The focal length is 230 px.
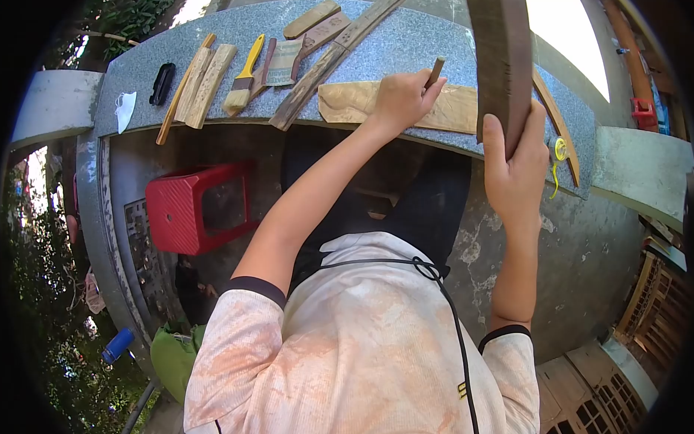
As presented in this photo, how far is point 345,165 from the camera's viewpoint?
33.3cm

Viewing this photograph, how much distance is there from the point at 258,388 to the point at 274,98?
1.525ft

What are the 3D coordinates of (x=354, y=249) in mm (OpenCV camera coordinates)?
(16, 64, 454)

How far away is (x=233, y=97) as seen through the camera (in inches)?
13.76

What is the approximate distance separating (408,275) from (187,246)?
731 mm

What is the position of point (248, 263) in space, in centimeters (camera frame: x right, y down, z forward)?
(-13.6, 6.3, 29.0)

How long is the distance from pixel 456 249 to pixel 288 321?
1079 millimetres

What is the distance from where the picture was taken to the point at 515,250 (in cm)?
23.3

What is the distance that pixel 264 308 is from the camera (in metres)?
0.245

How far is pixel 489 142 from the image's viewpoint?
0.597 ft

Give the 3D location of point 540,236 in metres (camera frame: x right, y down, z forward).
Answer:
(1.462, 0.128, 1.257)

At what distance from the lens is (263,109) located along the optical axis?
0.398 meters

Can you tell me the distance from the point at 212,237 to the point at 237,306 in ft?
2.052

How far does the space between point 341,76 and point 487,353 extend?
56.2 centimetres

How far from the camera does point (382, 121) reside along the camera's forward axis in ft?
1.117

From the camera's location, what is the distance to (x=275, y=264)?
0.293 meters

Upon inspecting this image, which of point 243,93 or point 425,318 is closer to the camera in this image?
point 425,318

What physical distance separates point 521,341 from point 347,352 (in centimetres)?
28.4

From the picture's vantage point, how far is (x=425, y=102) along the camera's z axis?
0.321 metres
